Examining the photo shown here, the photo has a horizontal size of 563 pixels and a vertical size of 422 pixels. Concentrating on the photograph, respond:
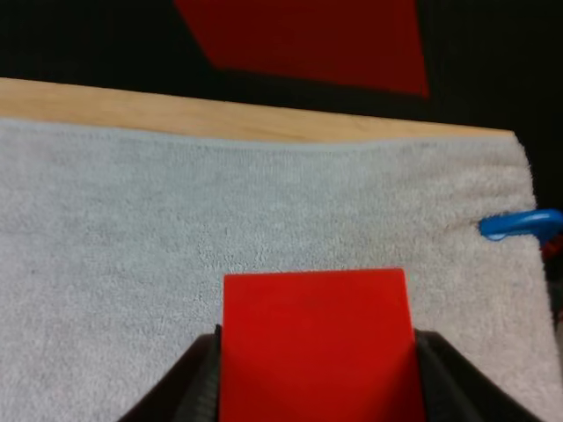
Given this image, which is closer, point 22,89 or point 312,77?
point 22,89

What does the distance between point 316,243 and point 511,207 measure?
5.13 inches

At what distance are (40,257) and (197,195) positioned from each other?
96 millimetres

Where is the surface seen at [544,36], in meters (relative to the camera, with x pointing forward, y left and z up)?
(0.662, -0.315, 0.225)

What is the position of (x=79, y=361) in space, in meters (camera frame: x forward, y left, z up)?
(0.283, 0.109, -0.075)

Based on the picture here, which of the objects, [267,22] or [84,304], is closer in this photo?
[84,304]

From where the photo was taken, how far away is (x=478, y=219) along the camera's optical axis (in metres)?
0.342

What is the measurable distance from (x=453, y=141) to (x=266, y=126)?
12.9 cm

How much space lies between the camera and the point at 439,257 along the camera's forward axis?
329 millimetres

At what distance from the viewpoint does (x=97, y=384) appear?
0.278 m

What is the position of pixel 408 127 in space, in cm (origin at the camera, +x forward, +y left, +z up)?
(37.5, -8.4, 6.4)

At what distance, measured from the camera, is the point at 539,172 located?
0.723 metres

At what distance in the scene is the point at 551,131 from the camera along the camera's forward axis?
753 millimetres

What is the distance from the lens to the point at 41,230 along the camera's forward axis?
31.5cm

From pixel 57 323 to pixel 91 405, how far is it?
0.160ft

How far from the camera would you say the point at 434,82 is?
2.428 ft

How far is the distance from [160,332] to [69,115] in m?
0.161

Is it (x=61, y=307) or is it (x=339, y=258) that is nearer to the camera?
(x=61, y=307)

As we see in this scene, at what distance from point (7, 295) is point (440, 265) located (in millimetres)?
248

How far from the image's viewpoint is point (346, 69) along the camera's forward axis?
0.754 metres

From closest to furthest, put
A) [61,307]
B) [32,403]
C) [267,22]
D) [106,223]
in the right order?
[32,403]
[61,307]
[106,223]
[267,22]

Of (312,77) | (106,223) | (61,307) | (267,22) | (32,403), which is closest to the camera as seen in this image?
(32,403)

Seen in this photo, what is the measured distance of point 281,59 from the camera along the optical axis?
0.752 m
